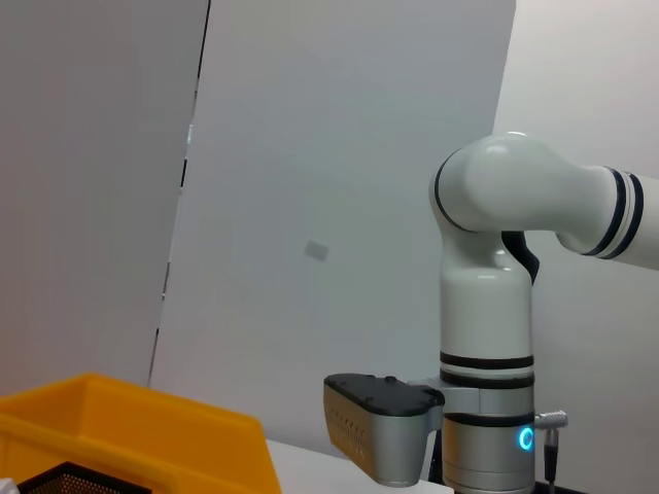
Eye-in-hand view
the point at (488, 87) distance from lens: 0.819 m
the point at (410, 311) camera range: 0.838 m
the point at (291, 455) depth from viewpoint: 0.802 m
true distance the point at (327, 329) to the point at (410, 311): 0.114 m
camera depth of the point at (158, 211): 0.832 m
